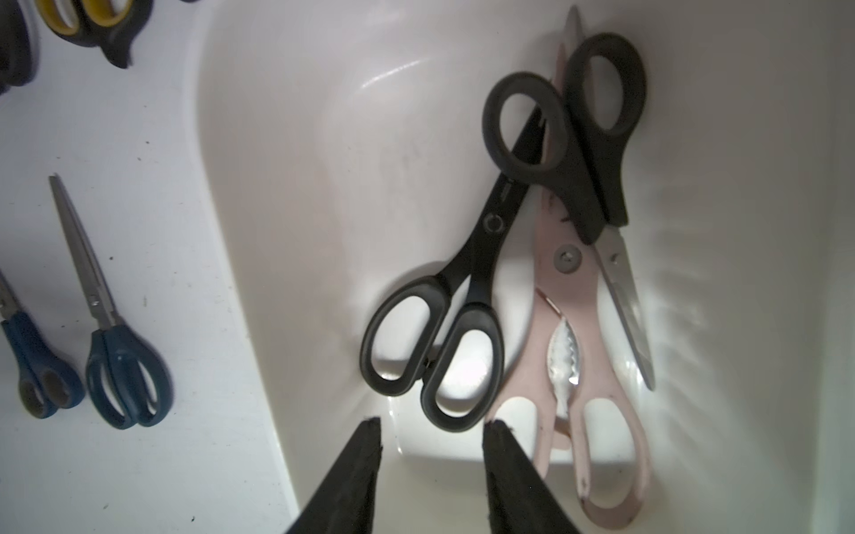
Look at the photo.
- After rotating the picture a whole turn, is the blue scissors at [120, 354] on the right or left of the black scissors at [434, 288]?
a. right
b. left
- b. left
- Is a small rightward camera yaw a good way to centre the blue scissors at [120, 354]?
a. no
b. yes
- a. no
